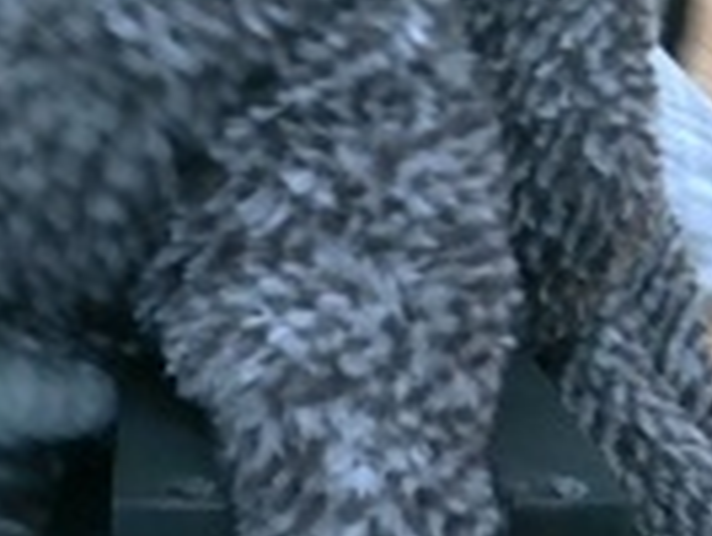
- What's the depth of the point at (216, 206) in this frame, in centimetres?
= 8.6
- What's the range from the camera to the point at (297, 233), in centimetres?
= 8.5
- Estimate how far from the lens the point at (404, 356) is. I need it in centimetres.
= 8.0
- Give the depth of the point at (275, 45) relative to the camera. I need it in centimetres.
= 8.6
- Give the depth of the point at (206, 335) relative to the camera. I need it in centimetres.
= 8.3
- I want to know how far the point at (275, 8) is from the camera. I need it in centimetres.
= 8.6
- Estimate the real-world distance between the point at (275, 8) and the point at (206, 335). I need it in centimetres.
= 2.4
